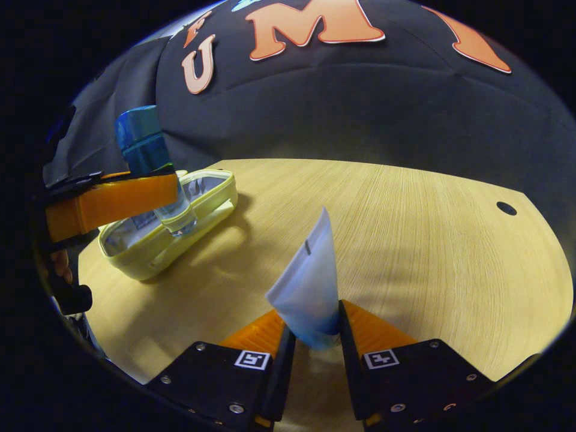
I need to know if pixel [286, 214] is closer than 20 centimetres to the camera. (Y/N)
N

